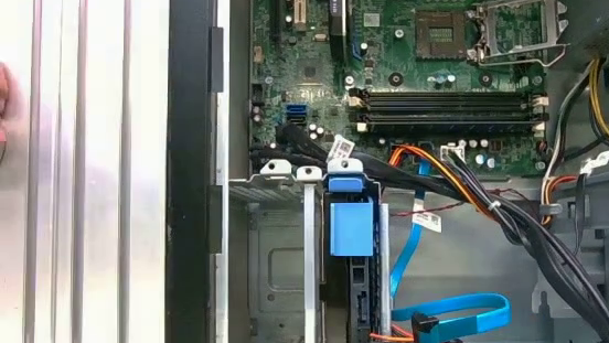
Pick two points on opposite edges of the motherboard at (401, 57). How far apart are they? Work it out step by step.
True size ≈ 23.2 cm
Endpoints: (253, 57), (536, 57)
Size in pixels = 536 - 253 = 283 px
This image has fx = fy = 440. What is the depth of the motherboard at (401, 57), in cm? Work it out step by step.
Depth = focal length × true size / size in pixels = 440 × 23.2 / 283 = 36.1 cm
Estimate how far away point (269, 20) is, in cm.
36.1
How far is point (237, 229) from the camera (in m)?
0.328
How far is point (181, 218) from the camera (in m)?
0.197
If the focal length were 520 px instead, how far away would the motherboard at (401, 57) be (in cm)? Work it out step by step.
Depth = focal length × true size / size in pixels = 520 × 23.2 / 283 = 42.6 cm
